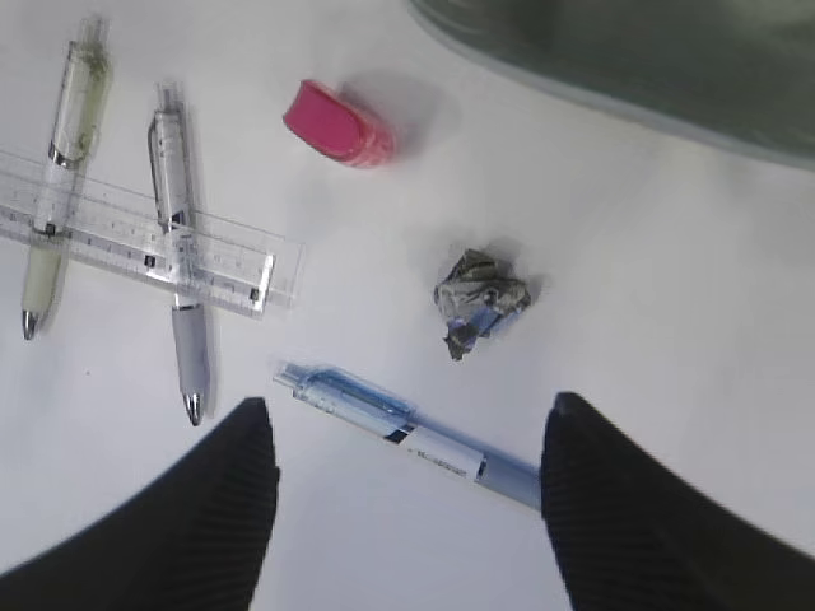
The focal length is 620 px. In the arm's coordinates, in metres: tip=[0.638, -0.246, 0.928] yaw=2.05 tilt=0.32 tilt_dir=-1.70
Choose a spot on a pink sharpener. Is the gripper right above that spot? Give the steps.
Pink sharpener: at (340, 130)
Spot straight below the gripper: (478, 277)
Gap right in the image ≈ -0.048 m
Gap up in the image ≈ 0.052 m
Image right, in the arm's axes = (cos(yaw), sin(yaw)) = (cos(2.05), sin(2.05)) = (-0.461, 0.887)
Image up, in the arm's axes = (-sin(yaw), cos(yaw)) = (-0.887, -0.461)
Move = gap right * image right + gap up * image up = -0.048 * (-0.461, 0.887) + 0.052 * (-0.887, -0.461) = (-0.024, -0.067) m
New position = tip + move = (0.638, -0.246) + (-0.024, -0.067) = (0.614, -0.313) m
Length of the move = sqrt((-0.024)^2 + (-0.067)^2) = 0.071 m
Lined up (within 0.02 m)? 0.071 >= 0.02, so no
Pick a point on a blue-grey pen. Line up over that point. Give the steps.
Blue-grey pen: at (333, 391)
Spot straight below the gripper: (478, 277)
Gap right in the image ≈ -0.060 m
Gap up in the image ≈ -0.055 m
Image right, in the arm's axes = (cos(yaw), sin(yaw)) = (cos(2.05), sin(2.05)) = (-0.461, 0.887)
Image up, in the arm's axes = (-sin(yaw), cos(yaw)) = (-0.887, -0.461)
Move = gap right * image right + gap up * image up = -0.060 * (-0.461, 0.887) + (-0.055) * (-0.887, -0.461) = (0.076, -0.028) m
New position = tip + move = (0.638, -0.246) + (0.076, -0.028) = (0.714, -0.274) m
Length of the move = sqrt(0.076^2 + (-0.028)^2) = 0.081 m
Lined up to begin with (within 0.02 m)? 0.081 >= 0.02, so no
